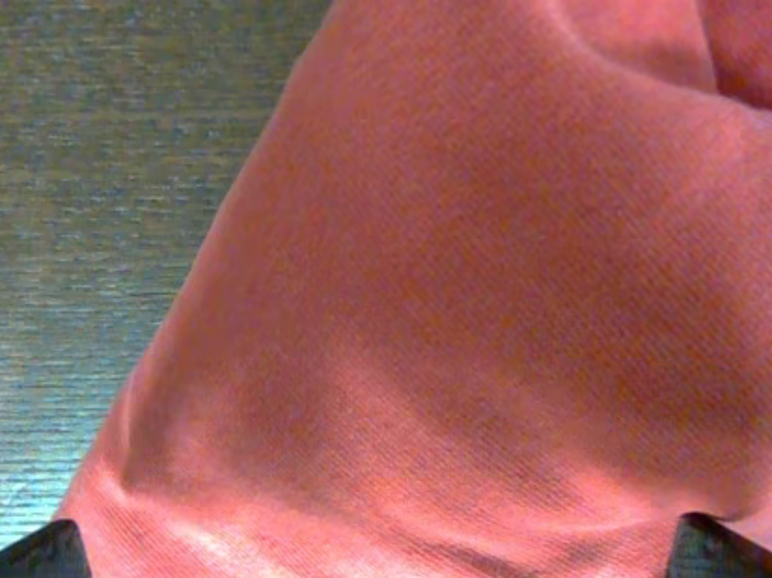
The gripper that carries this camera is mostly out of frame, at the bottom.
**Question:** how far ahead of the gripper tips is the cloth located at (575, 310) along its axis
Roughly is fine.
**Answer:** Roughly 2 centimeters.

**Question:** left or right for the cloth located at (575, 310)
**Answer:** Right.

